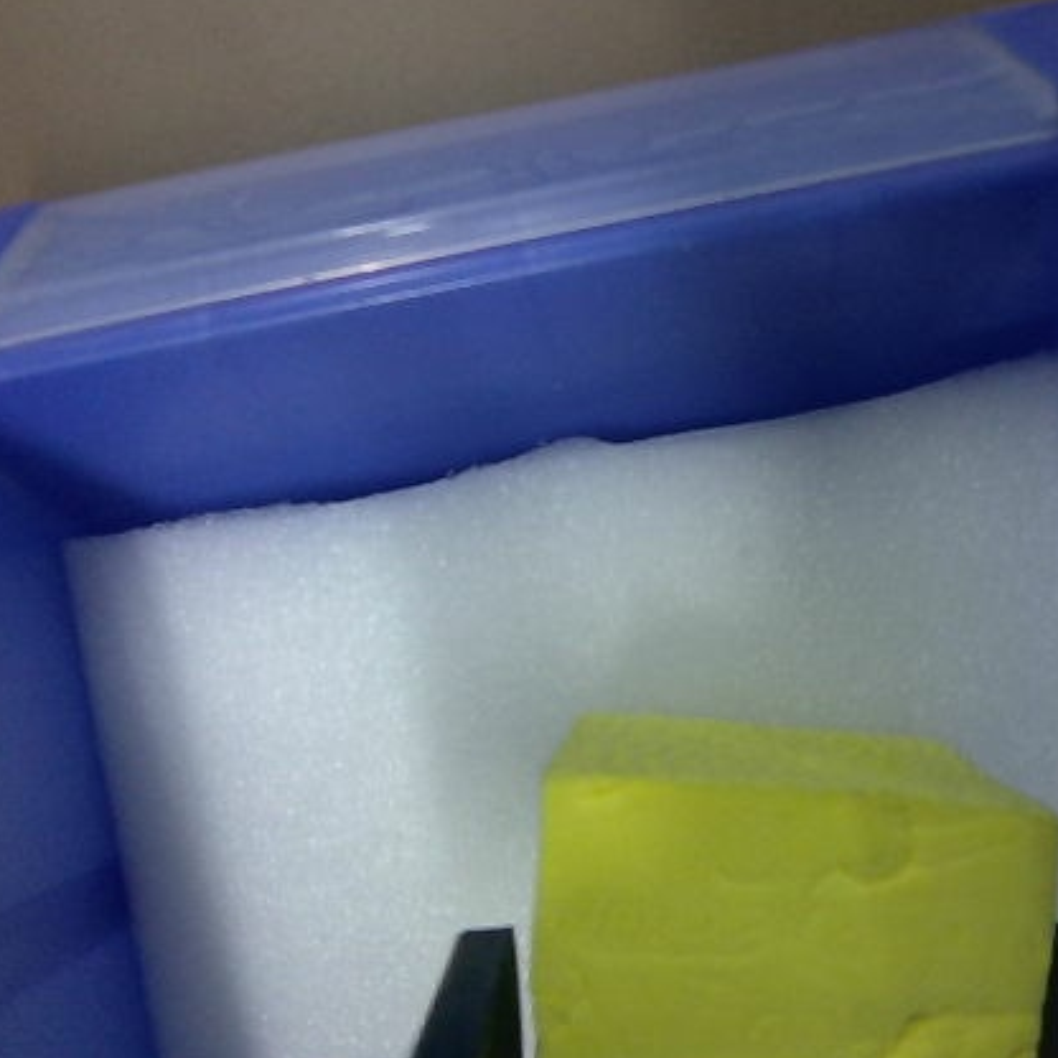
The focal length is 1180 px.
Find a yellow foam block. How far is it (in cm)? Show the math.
Location: (794, 927)
Edges: (534, 938), (1047, 968)
Apparent size = sqrt((1047 - 534)**2 + (968 - 938)**2) = 514 px
Physical size ~ 5.8 cm
Distance from the camera = focal length * physical size / apparent size = 1180 * 5.8 / 514 = 13.3 cm
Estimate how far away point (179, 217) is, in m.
0.168
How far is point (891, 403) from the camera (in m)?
0.196
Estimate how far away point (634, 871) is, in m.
0.134
